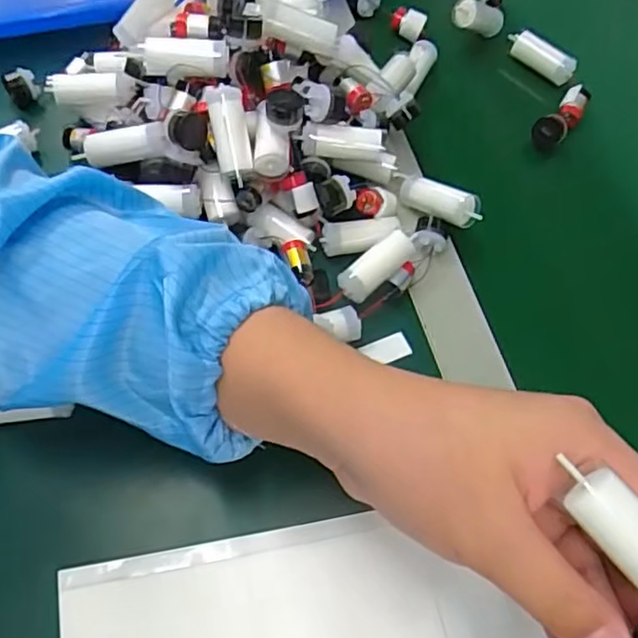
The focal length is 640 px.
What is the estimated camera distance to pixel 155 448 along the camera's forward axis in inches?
13.88

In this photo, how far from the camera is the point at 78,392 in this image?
0.269 meters

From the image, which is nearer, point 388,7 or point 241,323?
point 241,323

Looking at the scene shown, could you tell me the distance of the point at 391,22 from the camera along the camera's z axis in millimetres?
507

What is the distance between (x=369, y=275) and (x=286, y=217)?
0.066 meters

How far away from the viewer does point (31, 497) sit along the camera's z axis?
1.114 ft

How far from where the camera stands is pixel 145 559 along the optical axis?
31.6 cm

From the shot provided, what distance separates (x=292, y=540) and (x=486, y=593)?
0.326 ft

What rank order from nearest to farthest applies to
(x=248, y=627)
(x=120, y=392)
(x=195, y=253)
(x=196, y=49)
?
1. (x=195, y=253)
2. (x=120, y=392)
3. (x=248, y=627)
4. (x=196, y=49)

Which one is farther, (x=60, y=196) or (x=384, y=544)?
(x=384, y=544)

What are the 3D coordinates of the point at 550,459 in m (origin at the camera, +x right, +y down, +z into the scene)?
(0.079, 0.048, 0.216)

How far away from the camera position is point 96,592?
12.13 inches

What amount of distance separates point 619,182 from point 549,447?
2.566 ft

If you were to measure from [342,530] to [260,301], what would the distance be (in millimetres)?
140

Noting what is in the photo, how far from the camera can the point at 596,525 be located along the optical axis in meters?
0.200

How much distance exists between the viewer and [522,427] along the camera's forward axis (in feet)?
0.726

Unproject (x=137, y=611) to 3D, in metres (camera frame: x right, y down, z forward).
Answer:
(-0.088, 0.142, 0.309)

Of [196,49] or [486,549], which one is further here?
[196,49]

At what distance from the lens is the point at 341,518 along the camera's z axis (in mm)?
335

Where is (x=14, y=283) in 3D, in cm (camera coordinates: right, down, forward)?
(-13.2, -1.6, 27.6)

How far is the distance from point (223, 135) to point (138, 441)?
18.4cm

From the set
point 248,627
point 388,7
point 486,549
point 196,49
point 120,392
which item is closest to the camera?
point 486,549

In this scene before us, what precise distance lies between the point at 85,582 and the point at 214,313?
15.8 cm
